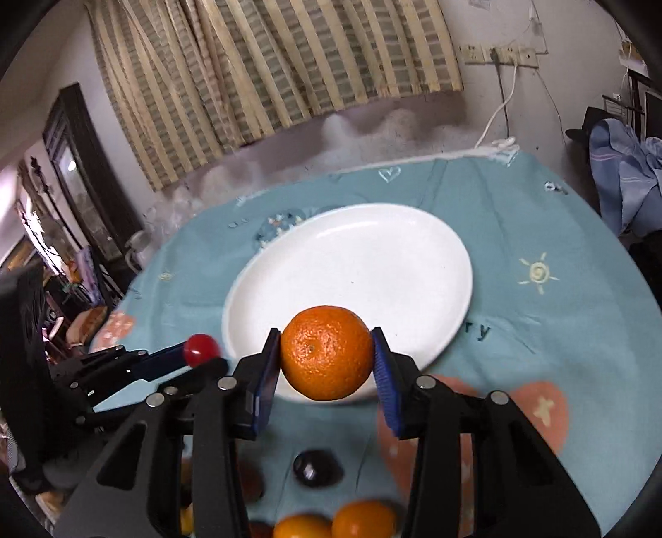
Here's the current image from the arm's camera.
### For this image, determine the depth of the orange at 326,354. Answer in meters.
0.097 m

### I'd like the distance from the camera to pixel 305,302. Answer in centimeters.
27.7 cm

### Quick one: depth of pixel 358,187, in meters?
0.441 m

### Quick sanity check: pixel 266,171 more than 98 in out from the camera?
nope

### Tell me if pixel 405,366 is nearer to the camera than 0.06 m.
nope

